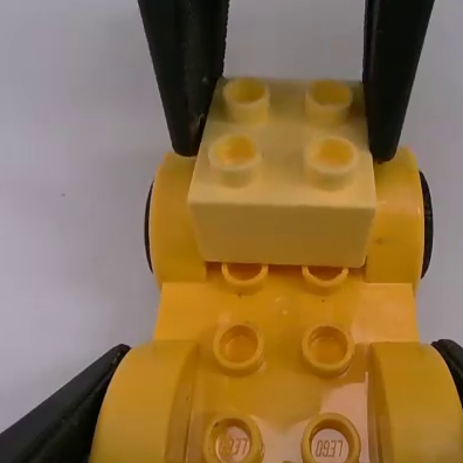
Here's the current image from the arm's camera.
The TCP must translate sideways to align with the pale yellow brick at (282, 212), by 1 mm to the left.
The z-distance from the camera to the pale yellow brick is 78 mm.
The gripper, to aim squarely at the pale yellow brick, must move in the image up.
